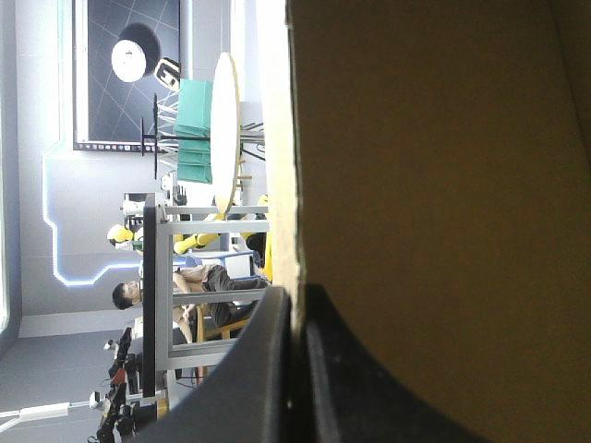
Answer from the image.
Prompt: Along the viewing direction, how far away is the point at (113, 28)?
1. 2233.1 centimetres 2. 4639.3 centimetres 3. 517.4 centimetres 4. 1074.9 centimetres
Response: 3

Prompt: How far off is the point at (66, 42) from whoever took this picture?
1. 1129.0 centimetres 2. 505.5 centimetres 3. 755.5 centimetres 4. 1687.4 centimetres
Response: 2

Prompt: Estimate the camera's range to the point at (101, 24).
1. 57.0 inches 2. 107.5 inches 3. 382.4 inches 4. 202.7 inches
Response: 4

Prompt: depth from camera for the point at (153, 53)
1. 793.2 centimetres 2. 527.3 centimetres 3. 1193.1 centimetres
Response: 2

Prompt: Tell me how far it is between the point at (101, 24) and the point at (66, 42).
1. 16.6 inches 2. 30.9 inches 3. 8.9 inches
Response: 1

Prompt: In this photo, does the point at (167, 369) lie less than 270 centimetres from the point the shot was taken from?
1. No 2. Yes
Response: 2

